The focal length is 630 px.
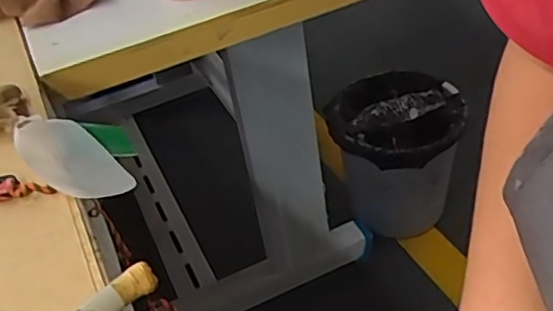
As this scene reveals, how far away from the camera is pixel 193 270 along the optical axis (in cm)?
125.0

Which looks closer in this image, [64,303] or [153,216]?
[64,303]

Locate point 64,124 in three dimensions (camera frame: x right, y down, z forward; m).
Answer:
(-0.163, -0.024, 0.492)

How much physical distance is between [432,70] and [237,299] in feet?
1.938

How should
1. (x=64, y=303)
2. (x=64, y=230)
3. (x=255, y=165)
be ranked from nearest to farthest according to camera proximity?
(x=64, y=303)
(x=64, y=230)
(x=255, y=165)

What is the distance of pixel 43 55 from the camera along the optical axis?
586mm

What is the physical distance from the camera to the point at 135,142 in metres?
1.478

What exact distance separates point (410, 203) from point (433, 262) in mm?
134

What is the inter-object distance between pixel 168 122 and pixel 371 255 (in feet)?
1.950

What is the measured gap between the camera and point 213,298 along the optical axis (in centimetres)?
116.8

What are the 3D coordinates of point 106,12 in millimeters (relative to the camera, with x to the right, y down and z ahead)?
(-171, -145, 644)

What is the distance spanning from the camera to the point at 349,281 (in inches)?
48.72

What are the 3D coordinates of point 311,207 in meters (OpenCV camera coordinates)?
(0.064, 0.096, 1.159)

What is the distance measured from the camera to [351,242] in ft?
3.978

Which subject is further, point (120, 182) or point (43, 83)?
point (43, 83)

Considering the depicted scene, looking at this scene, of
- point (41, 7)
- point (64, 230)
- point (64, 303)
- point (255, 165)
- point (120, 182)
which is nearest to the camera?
point (64, 303)

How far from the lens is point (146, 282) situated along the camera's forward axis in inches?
14.34

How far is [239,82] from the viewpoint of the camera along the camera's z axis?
0.920 metres

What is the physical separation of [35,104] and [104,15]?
14.3 centimetres

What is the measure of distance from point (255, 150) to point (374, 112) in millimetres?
276

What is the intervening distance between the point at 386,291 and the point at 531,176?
108.8 centimetres

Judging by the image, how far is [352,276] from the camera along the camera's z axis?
1.241 meters

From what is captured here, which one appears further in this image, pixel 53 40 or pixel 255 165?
pixel 255 165
